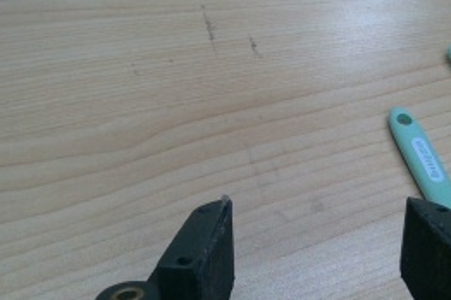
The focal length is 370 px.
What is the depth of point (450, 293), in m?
0.078
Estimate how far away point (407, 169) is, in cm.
17.2
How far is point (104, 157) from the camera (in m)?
0.161
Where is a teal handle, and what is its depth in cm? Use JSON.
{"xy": [410, 138], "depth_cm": 17.2}
